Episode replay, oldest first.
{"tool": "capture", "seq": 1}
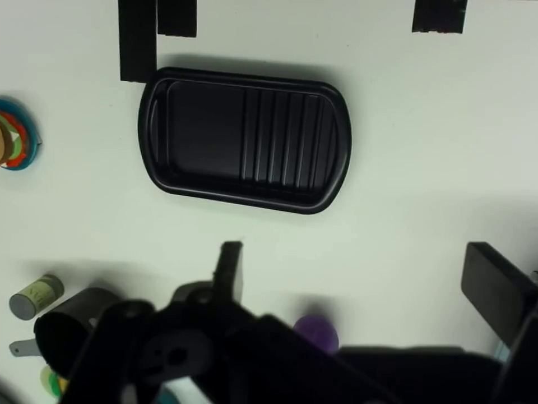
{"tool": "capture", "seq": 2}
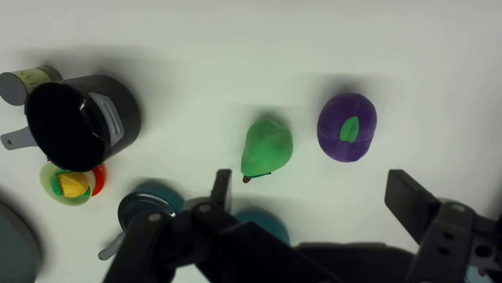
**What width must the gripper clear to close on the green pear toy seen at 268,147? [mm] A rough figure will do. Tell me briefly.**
The green pear toy seen at 268,147 measures 59 millimeters across.

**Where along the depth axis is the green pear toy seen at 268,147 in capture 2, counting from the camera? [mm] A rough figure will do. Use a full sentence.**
The distance between the lens and the green pear toy seen at 268,147 in capture 2 is 338 millimeters.

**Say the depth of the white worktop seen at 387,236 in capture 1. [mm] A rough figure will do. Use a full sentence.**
From the lens, the white worktop seen at 387,236 in capture 1 is about 502 millimeters away.

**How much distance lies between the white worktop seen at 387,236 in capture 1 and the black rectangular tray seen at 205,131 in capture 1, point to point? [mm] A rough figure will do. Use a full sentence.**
The Euclidean distance from the white worktop seen at 387,236 in capture 1 to the black rectangular tray seen at 205,131 in capture 1 measures 257 millimeters.

